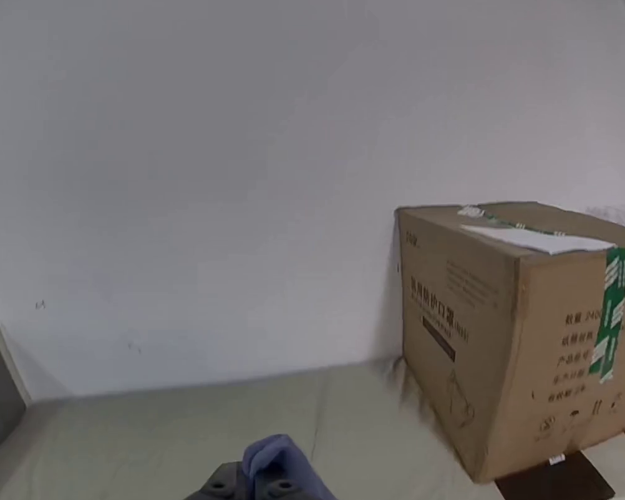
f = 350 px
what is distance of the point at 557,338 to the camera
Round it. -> Somewhere near 55cm.
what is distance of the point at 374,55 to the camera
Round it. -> Somewhere near 99cm.
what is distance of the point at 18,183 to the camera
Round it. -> Somewhere near 91cm.
